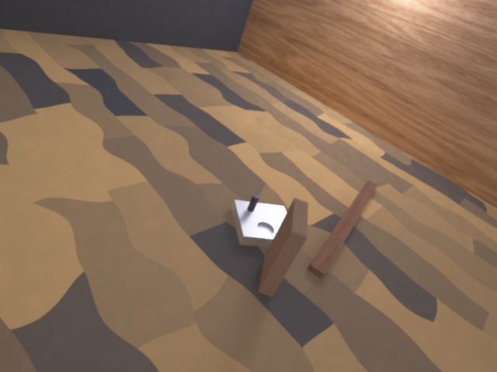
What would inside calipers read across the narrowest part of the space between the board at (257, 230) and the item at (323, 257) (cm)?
Around 2.4 centimetres
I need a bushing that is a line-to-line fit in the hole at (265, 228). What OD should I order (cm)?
Around 2.2 centimetres
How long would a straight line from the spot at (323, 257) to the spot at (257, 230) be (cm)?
Around 8.4 centimetres
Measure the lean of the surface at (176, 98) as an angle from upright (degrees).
Around 90 degrees
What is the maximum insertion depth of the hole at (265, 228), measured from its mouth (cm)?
Around 0.5 centimetres
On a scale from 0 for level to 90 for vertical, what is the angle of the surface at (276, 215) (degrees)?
Around 0 degrees
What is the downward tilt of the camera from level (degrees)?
Around 32 degrees
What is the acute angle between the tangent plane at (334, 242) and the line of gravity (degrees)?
Around 90 degrees
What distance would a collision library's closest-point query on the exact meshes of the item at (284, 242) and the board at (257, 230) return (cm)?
Around 1.2 centimetres
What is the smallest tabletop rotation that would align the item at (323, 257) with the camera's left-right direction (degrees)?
Around 58 degrees
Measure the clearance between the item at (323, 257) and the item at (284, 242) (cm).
Around 3.6 centimetres
